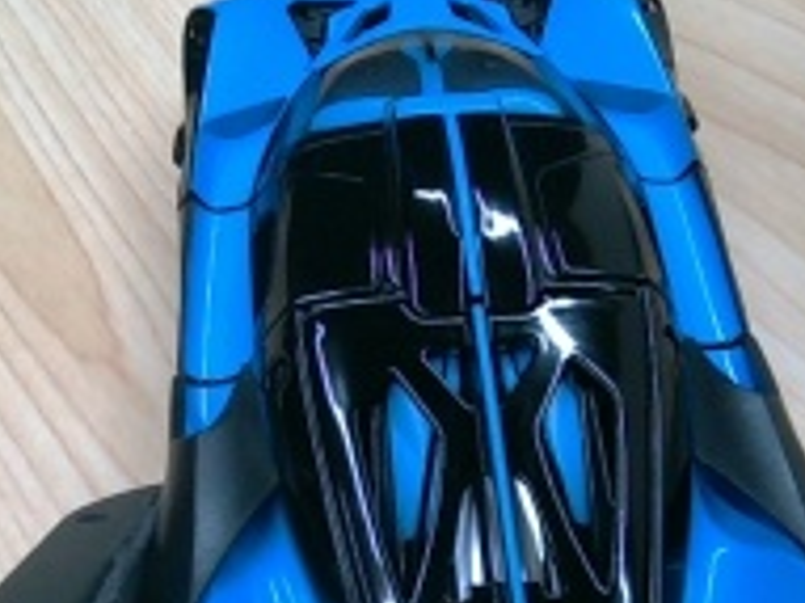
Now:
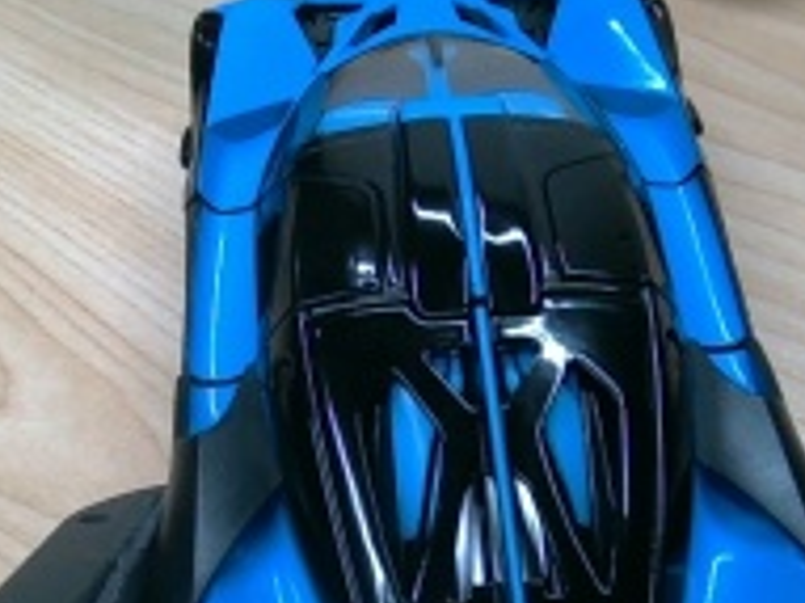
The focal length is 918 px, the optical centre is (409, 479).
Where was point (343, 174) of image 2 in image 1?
moved
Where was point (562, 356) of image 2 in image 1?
moved
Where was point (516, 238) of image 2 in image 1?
moved
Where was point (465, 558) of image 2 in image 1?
moved
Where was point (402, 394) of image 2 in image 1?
moved
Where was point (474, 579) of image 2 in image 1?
moved
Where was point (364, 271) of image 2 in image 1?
moved
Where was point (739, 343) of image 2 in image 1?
on the gripper
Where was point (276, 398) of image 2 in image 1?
on the gripper
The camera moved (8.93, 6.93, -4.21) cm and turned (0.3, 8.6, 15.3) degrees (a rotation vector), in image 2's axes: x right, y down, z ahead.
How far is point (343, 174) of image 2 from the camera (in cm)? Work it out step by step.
In image 1: it moved, so can't triangulate
Estimated depth ~ 8.7 cm
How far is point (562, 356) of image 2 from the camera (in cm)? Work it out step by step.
In image 1: it moved, so can't triangulate
Estimated depth ~ 7.9 cm
